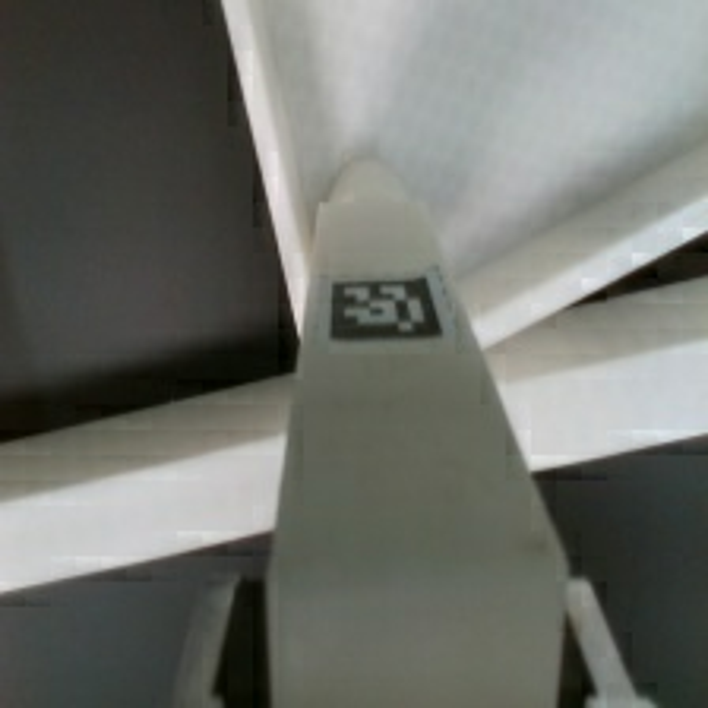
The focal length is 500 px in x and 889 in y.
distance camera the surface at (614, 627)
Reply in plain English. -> The estimated depth of the surface at (614, 627) from the camera is 226 mm.
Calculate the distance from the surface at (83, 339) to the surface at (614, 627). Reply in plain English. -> Between the surface at (83, 339) and the surface at (614, 627), the distance is 235 mm.
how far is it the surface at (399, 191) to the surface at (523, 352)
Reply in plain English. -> The vector from the surface at (399, 191) to the surface at (523, 352) has a length of 54 mm.
